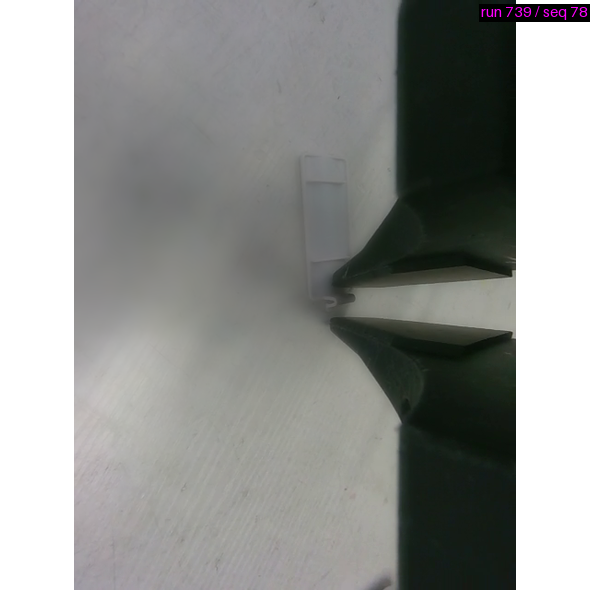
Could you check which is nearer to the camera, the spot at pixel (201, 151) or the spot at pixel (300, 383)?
The spot at pixel (201, 151).
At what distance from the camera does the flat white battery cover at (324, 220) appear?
14.5 centimeters.
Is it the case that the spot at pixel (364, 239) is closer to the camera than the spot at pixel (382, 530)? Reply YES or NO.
YES.
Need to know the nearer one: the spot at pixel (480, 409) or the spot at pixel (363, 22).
The spot at pixel (480, 409).
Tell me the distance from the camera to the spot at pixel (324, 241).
14.6 centimeters.
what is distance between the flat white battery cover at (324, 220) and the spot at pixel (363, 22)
8.6 centimeters.
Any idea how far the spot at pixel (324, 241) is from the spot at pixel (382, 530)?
15.1 centimeters.
